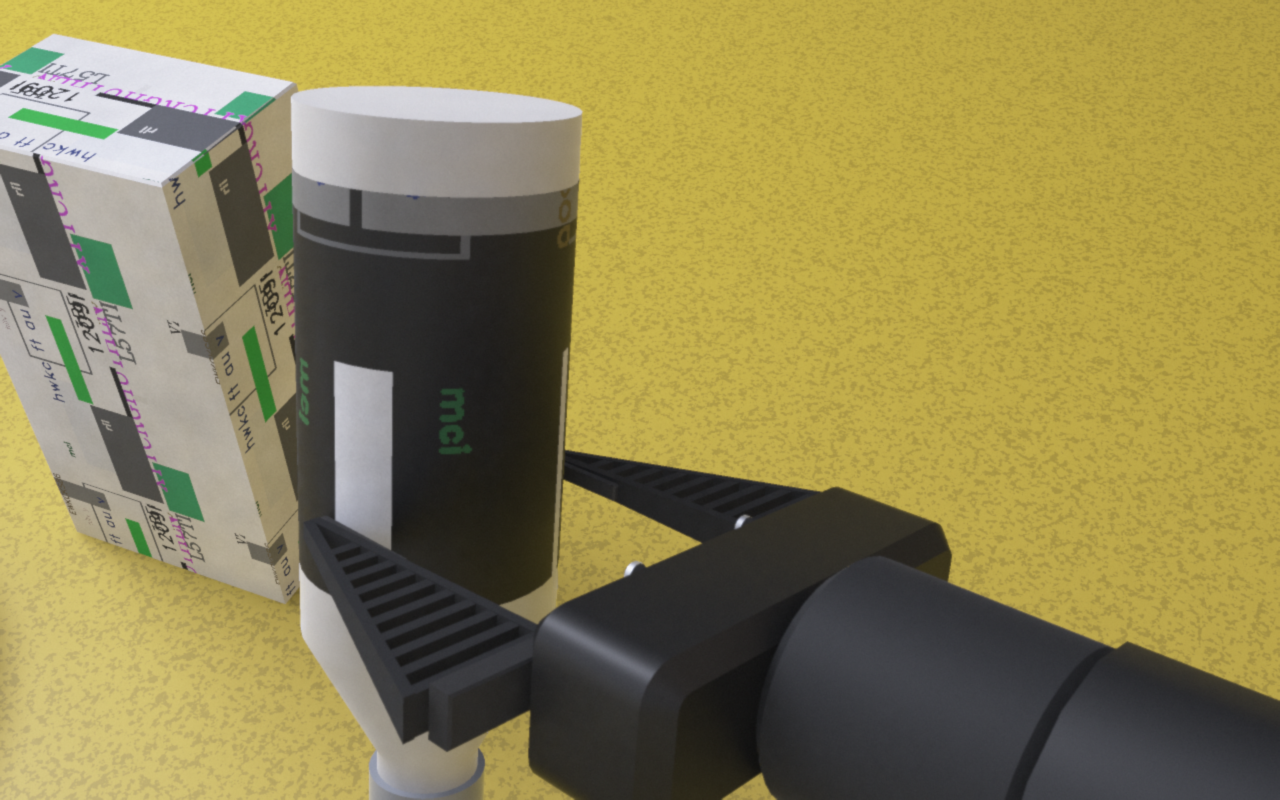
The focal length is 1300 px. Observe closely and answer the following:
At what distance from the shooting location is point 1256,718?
0.619 ft

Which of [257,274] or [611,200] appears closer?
[257,274]

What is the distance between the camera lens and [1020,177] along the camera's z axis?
668 millimetres

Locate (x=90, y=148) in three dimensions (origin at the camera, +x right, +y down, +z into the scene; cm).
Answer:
(-15.3, -7.0, 36.2)

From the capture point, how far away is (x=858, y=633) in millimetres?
218

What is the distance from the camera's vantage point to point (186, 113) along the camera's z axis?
377mm

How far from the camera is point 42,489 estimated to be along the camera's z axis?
50.6 centimetres

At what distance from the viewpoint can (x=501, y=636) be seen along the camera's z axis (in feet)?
0.79

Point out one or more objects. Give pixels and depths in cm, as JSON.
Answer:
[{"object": "box", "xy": [155, 301], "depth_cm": 38.0}]

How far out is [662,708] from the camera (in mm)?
208

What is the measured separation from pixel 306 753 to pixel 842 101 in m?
0.48

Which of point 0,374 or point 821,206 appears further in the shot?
point 821,206

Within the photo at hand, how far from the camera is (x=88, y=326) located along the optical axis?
401mm

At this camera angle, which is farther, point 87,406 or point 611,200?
point 611,200

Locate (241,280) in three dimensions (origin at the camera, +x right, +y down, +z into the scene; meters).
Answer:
(-0.119, -0.036, 0.389)

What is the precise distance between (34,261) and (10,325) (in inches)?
1.50

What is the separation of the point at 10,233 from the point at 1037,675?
0.32m

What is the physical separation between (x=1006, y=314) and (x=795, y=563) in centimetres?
36.6
